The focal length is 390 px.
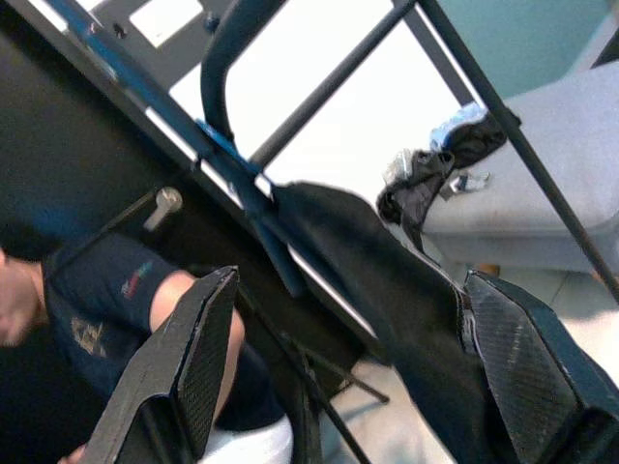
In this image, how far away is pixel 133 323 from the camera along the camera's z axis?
648 mm

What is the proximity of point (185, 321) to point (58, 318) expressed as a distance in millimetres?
774

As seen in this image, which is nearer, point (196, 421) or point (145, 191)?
point (196, 421)

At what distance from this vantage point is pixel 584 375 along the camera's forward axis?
70 mm

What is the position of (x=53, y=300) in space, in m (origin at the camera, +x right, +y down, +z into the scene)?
(-0.482, 0.142, 0.710)

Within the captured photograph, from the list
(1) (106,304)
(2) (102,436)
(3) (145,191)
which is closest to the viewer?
(2) (102,436)

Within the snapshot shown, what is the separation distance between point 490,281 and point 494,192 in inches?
32.32

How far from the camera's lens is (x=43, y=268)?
747 millimetres

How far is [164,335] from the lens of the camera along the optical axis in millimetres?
82

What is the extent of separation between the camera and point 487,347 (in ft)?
0.325

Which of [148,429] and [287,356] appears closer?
[148,429]

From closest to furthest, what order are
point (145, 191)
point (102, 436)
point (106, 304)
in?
point (102, 436), point (106, 304), point (145, 191)

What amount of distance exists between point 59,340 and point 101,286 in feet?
0.495

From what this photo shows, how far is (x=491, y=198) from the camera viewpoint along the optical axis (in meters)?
0.841

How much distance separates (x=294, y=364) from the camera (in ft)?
3.100

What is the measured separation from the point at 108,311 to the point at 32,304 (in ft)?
0.569

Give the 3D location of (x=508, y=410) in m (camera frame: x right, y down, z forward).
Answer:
(0.045, 0.043, 0.088)

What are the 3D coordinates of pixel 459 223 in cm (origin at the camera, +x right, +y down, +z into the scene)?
(34.2, -0.1, 89.6)

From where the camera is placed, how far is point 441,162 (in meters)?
0.935

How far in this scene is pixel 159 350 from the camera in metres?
0.078

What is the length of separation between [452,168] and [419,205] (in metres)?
0.124

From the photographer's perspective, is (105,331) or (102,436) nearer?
(102,436)

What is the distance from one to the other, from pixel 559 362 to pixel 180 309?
0.080 m
